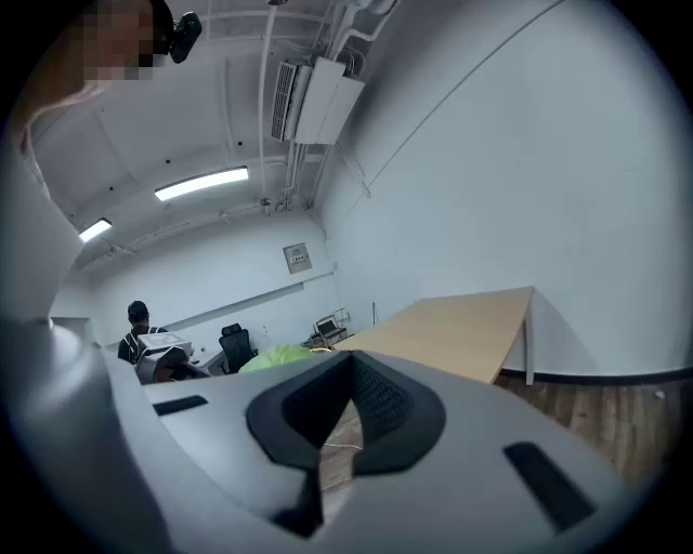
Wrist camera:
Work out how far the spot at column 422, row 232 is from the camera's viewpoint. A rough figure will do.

1.3 metres

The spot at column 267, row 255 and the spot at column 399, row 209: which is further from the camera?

The spot at column 267, row 255

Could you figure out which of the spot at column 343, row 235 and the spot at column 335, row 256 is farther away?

The spot at column 335, row 256

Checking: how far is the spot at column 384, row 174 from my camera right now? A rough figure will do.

1.5 metres

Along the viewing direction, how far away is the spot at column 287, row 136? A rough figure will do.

1.4 metres

